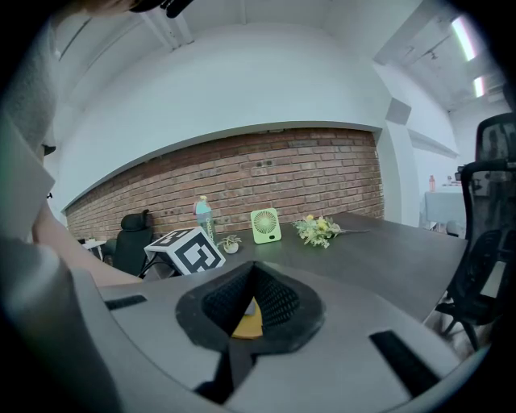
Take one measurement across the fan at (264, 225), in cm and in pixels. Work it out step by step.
True size ~ 12.8 cm
Endpoints: (253, 228), (278, 223)
Size in pixels = sqrt((278 - 253)**2 + (228 - 223)**2) = 25 px
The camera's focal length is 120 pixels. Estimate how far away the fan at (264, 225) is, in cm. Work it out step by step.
Depth = focal length * true size / size in pixels = 120 * 12.8 / 25 = 61.4 cm
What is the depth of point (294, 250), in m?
0.451
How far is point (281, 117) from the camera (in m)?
0.676
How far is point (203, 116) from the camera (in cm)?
66.9
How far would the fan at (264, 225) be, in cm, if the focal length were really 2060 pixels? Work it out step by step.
Depth = focal length * true size / size in pixels = 2060 * 12.8 / 25 = 1054.7 cm
